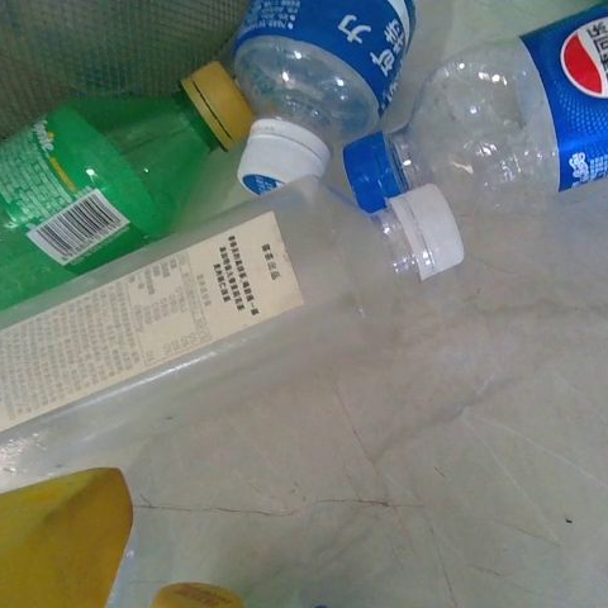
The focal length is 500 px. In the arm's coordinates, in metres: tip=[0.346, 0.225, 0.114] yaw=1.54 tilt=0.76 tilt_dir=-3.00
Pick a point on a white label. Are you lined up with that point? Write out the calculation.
White label: pixel (157, 342)
Going straight down, the gripper lands at: (414, 474)
Gap right in the picture ≈ -0.073 m
Gap up in the picture ≈ 0.040 m
Picture right, in the arm's axes = (cos(yaw), sin(yaw)) = (cos(1.54), sin(1.54)) = (0.031, 1.000)
Picture up, in the arm's axes = (-sin(yaw), cos(yaw)) = (-1.000, 0.031)
Move = gap right × picture right + gap up × picture up = -0.073 × (0.031, 1.000) + 0.040 × (-1.000, 0.031) = (-0.042, -0.072) m
Goal = tip + move = (0.346, 0.225) + (-0.042, -0.072) = (0.304, 0.153) m
Distance to move = √((-0.042)² + (-0.072)²) = 0.083 m
Lined up (within 0.02 m)? 0.083 ≥ 0.02, so no
